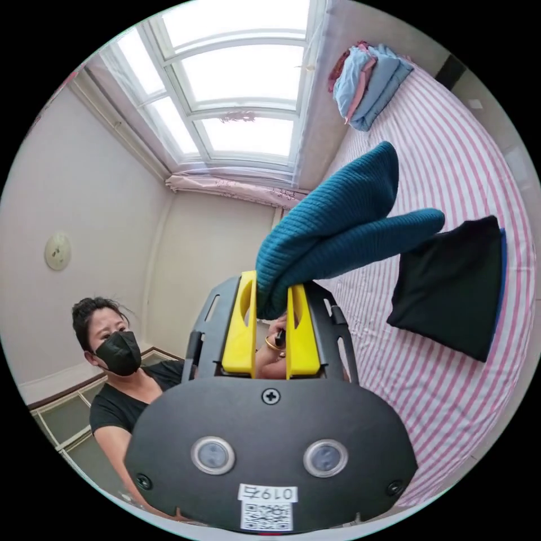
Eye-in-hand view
camera range to point (x=233, y=237): 8 feet
range to point (x=231, y=213): 8 feet
point (x=367, y=302) z-depth: 2 feet
measured depth of point (x=217, y=150): 6 feet
closest to lens, point (x=280, y=184) or point (x=309, y=171): point (x=309, y=171)
point (x=233, y=237) → point (x=217, y=150) length: 5 feet
sensor-to-point (x=205, y=193) distance: 8 feet
